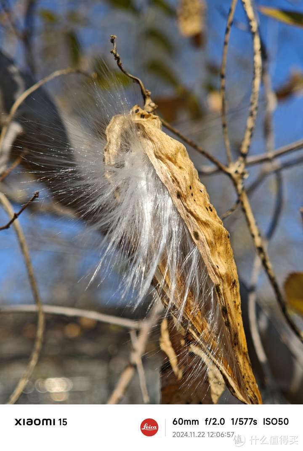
The breadth of the brown pod husk @ (x=206, y=243) is about 2.1 cm.
Measured across, the open seed pod @ (x=178, y=245) comes to 3.0 cm.
In camera coordinates, the brown pod husk @ (x=206, y=243) has a depth of 17.6 cm.
The physical length of the brown pod husk @ (x=206, y=243) comes to roughly 8.8 cm.
At its longest, the open seed pod @ (x=178, y=245) measures roughly 8.9 cm.
